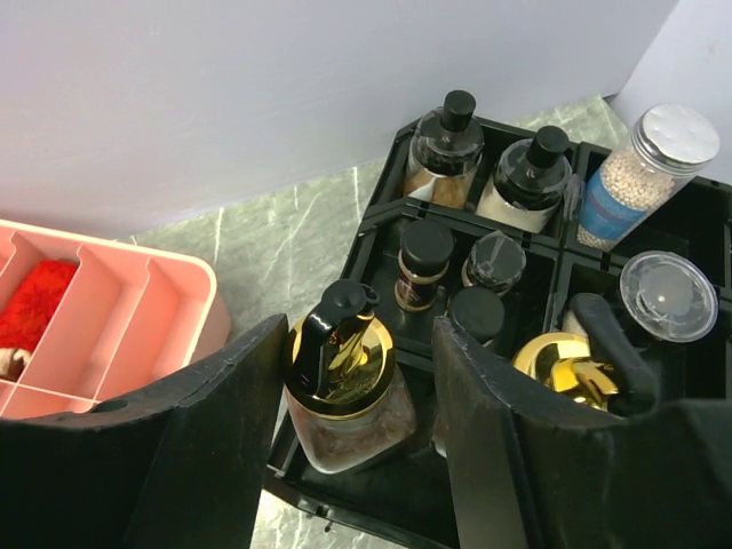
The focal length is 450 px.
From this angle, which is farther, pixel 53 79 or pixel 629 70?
pixel 629 70

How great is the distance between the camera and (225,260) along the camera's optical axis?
0.444 metres

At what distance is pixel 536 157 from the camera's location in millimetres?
343

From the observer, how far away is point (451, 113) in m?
0.350

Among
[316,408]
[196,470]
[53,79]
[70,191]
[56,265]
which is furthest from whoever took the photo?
[70,191]

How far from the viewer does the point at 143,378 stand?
378 millimetres

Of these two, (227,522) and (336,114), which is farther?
(336,114)

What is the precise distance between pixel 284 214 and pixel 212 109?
0.412ft

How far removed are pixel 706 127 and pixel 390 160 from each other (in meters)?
0.265

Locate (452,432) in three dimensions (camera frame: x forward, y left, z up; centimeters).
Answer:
(11.1, -1.9, -4.0)

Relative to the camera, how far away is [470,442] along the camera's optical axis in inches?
3.47

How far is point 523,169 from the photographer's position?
357 mm

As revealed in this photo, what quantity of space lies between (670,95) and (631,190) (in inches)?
9.44

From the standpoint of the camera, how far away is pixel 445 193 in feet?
1.343

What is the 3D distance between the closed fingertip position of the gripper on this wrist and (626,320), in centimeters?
22.1

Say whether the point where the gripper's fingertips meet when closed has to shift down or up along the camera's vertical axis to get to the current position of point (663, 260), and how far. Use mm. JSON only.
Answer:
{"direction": "up", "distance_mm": 26}

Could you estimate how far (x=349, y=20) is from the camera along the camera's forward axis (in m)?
0.356

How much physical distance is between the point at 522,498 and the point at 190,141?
41.7cm

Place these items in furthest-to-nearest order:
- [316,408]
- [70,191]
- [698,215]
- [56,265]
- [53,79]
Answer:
[698,215], [70,191], [56,265], [53,79], [316,408]

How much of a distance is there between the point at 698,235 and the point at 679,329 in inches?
9.10

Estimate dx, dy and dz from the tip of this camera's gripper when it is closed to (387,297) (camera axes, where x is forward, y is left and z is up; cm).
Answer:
(28.0, -1.7, -0.6)

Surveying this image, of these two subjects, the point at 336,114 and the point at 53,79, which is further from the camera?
the point at 336,114

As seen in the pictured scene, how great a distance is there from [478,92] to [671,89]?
0.226 m

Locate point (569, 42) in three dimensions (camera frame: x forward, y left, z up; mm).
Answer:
(461, -201, 237)

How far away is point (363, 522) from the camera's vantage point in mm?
280

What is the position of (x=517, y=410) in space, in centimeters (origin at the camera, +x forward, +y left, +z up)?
(7.3, -2.3, -2.2)

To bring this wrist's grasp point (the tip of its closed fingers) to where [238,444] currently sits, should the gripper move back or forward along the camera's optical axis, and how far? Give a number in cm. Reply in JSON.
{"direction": "back", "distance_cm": 5.0}
